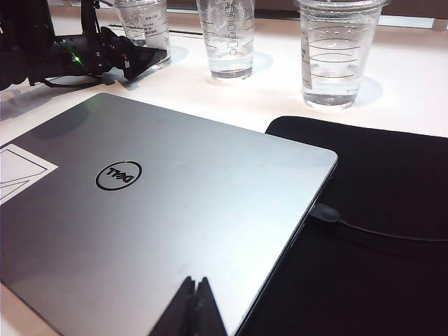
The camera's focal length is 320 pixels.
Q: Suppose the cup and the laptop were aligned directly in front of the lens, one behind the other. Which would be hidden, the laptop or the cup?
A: the cup
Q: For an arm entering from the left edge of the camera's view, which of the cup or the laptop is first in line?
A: the laptop
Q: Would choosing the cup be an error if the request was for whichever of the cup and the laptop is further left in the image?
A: yes
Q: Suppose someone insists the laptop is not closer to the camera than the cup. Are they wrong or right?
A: wrong
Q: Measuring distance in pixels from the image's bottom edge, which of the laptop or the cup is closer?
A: the laptop
